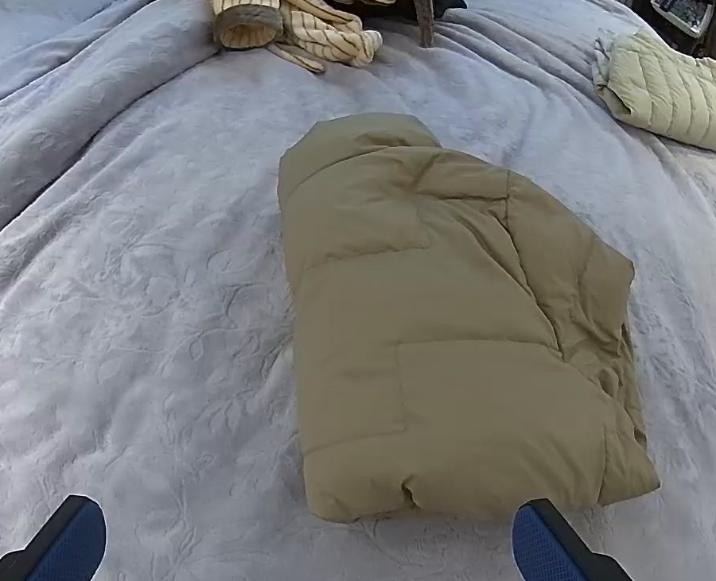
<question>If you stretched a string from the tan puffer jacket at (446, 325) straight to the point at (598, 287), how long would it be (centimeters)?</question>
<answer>14.8</answer>
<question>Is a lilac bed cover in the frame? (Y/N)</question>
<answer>Y</answer>
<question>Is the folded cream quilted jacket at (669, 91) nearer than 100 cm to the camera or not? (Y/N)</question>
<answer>Y</answer>
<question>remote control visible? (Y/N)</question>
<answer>N</answer>
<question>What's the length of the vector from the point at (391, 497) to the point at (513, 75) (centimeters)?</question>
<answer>73.9</answer>
